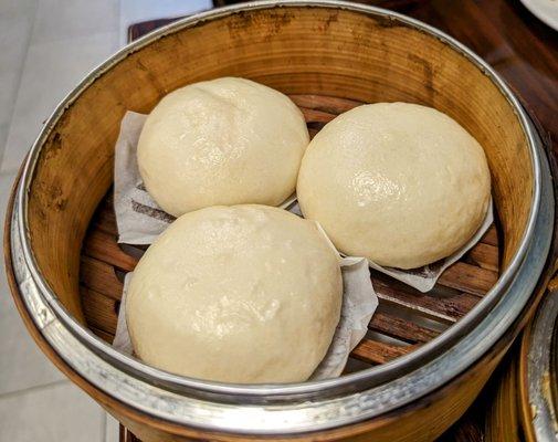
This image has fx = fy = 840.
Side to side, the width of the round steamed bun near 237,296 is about 6.8 cm.
